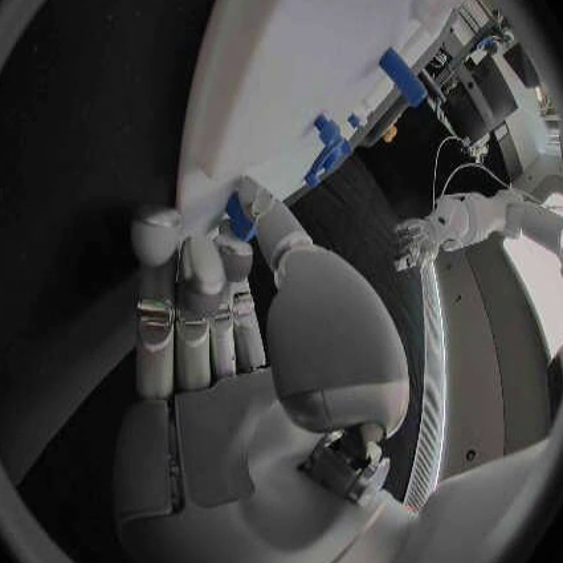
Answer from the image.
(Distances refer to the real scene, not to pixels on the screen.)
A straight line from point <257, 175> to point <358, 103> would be 0.14 metres long.
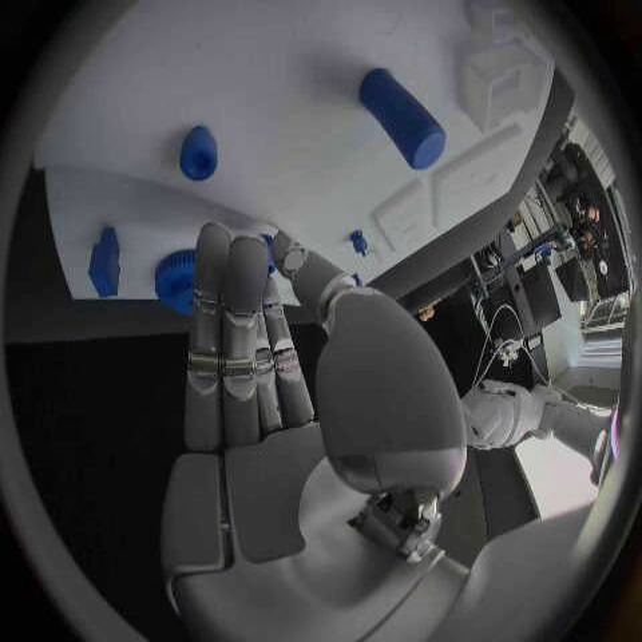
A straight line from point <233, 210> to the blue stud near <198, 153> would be 0.06 metres long.
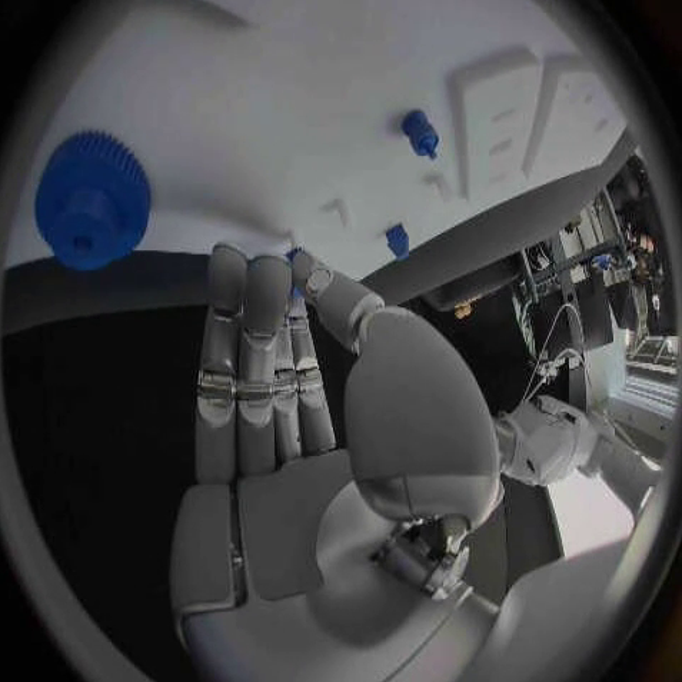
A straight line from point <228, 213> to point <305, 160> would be 0.05 metres long.
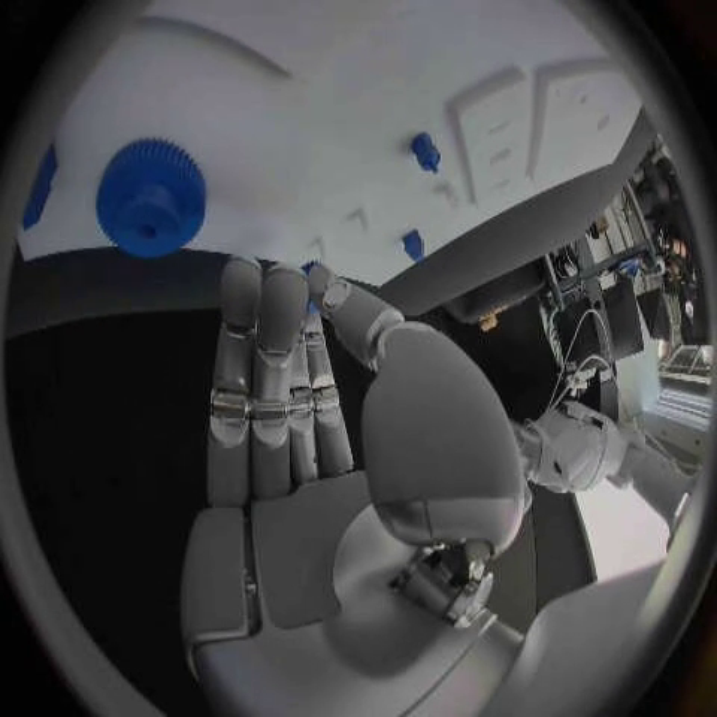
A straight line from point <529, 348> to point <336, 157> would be 3.06 metres long.
